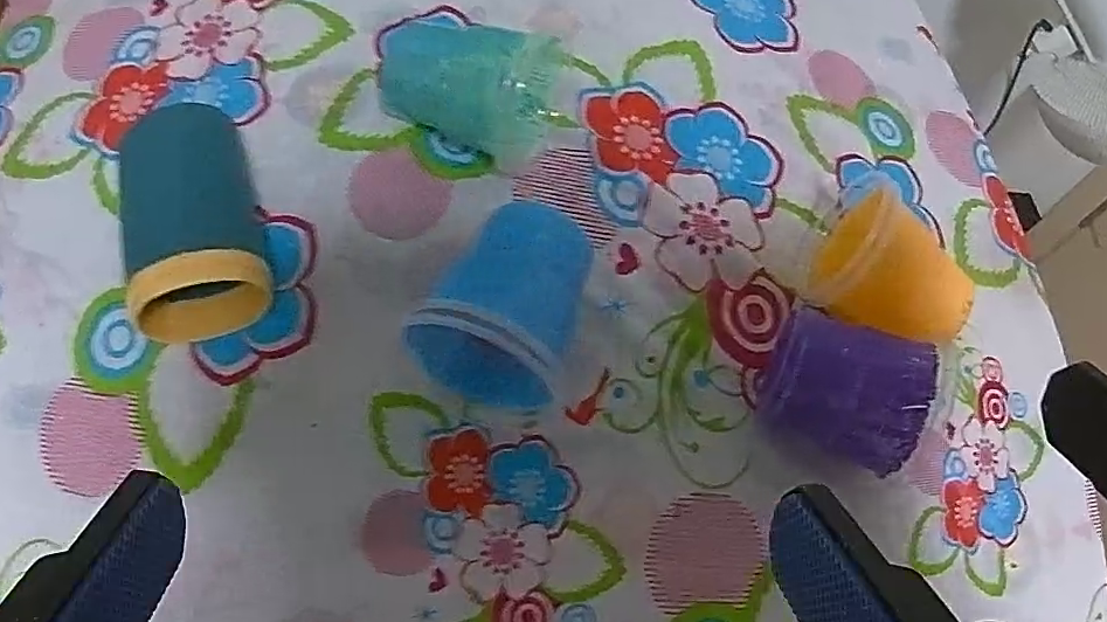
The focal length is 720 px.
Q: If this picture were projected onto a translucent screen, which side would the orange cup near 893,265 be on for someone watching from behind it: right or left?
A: left
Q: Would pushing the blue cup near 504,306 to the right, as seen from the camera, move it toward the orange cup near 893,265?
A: yes
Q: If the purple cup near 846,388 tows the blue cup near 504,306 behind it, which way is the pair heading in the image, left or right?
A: right
